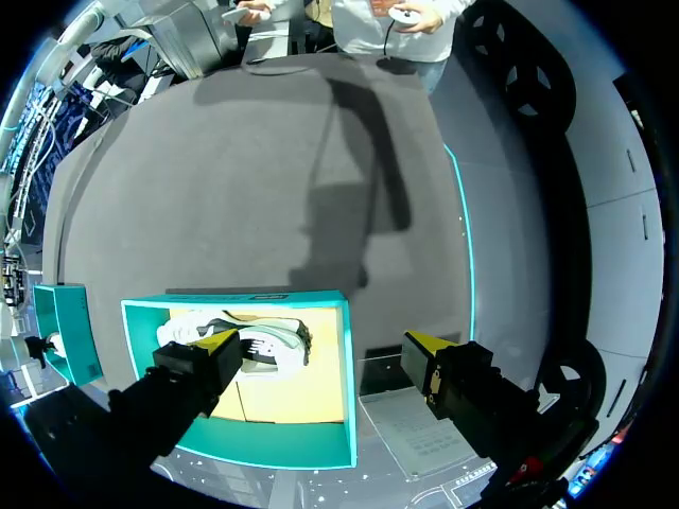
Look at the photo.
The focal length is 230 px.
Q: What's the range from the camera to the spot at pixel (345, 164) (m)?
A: 0.418 meters
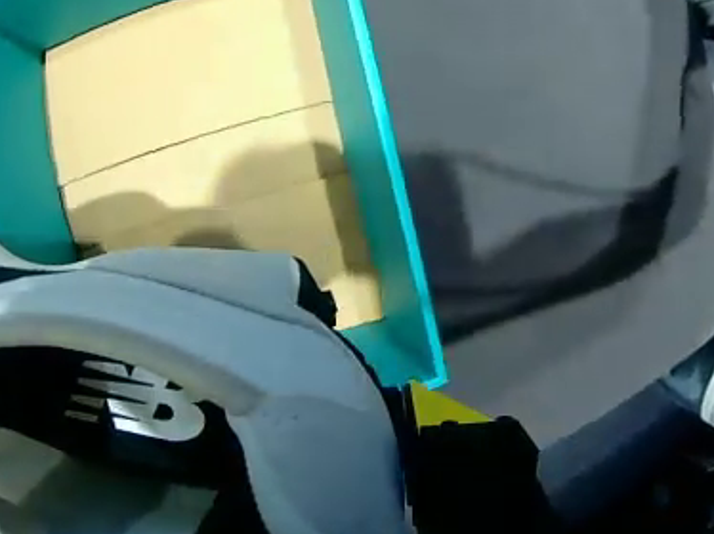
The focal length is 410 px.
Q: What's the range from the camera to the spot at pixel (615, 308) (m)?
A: 0.451 meters
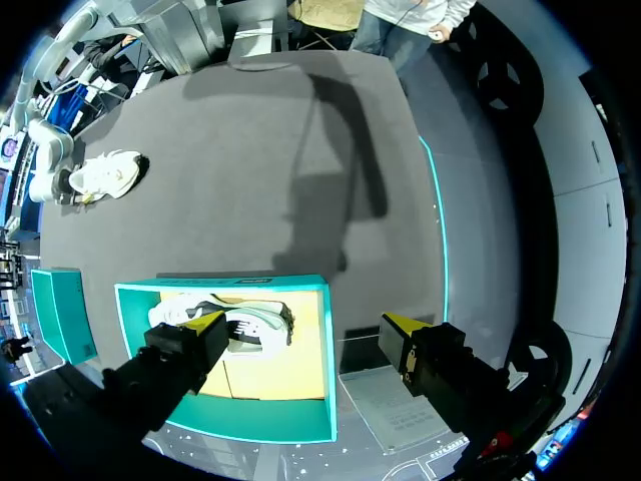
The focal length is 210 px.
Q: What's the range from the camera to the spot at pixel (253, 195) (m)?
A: 0.404 meters
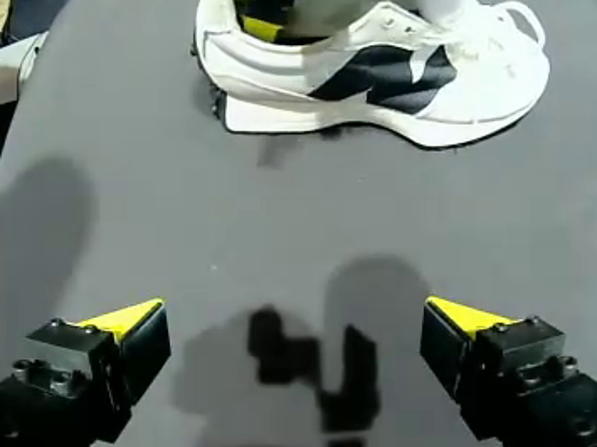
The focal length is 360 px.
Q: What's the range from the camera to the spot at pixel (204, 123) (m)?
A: 0.280 meters
